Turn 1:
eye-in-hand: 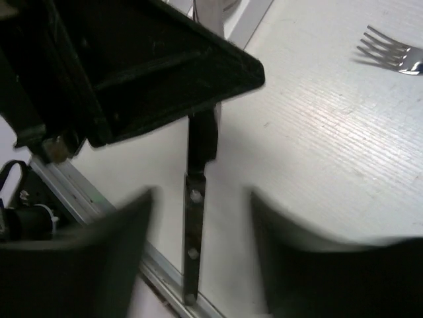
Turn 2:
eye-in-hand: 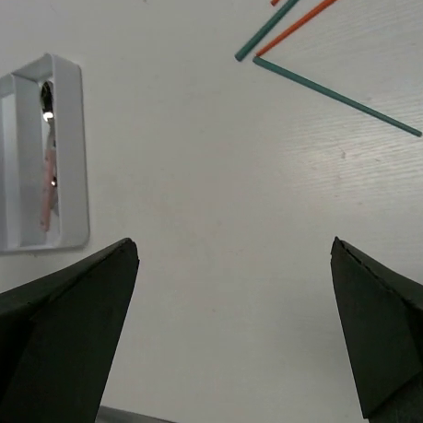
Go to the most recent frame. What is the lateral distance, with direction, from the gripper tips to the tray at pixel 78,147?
Just about 23.4cm left.
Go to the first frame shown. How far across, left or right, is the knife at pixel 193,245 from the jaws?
About 0.5cm left, I think.
